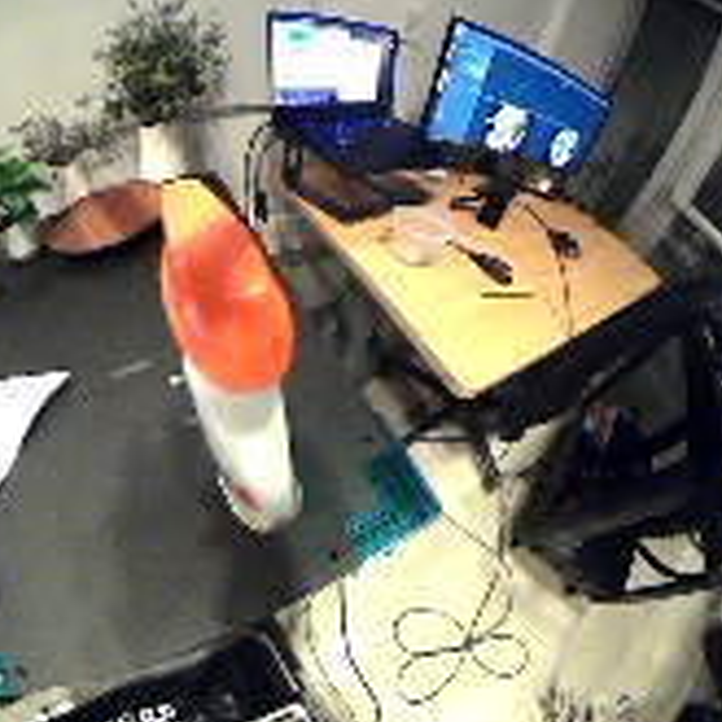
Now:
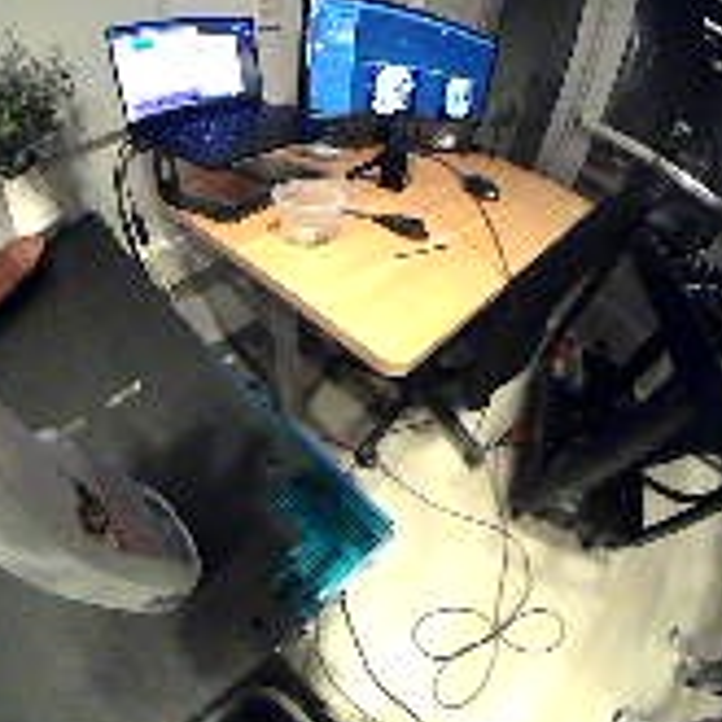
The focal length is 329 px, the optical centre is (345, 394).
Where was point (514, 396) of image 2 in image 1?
[543, 437]
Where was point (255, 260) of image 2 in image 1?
[362, 263]
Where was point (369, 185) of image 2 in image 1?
[469, 218]
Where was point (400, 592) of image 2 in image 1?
[394, 584]
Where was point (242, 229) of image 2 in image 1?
[354, 232]
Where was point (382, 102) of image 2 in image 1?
[495, 137]
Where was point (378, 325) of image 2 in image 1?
[456, 351]
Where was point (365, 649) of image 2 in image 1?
[349, 628]
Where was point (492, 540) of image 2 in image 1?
[486, 560]
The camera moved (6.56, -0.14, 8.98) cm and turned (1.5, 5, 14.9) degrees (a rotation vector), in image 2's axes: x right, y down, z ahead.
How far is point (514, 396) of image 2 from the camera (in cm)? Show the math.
Match in image 1: (543, 437)
Lens distortion: too large to triangulate
Depth by eye ≈ 136.1 cm
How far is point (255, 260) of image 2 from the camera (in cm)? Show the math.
Match in image 1: (362, 263)
Lens distortion: too large to triangulate
Depth by eye ≈ 46.8 cm
